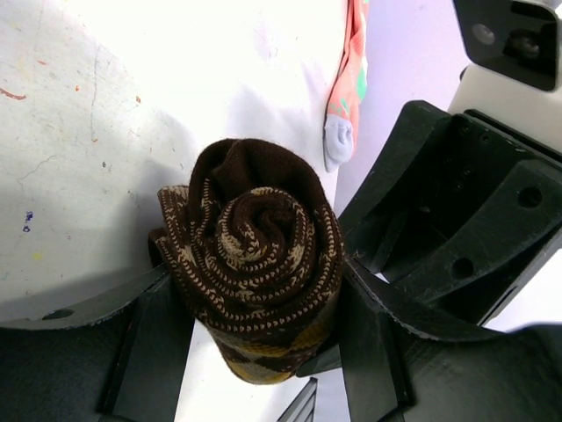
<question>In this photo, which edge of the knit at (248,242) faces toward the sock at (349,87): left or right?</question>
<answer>right</answer>
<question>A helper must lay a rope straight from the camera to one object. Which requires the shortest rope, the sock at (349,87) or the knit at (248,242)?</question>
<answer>the knit</answer>
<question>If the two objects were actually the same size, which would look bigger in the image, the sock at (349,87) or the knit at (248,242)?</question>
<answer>the knit</answer>
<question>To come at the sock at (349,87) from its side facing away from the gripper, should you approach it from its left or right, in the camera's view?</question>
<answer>right</answer>
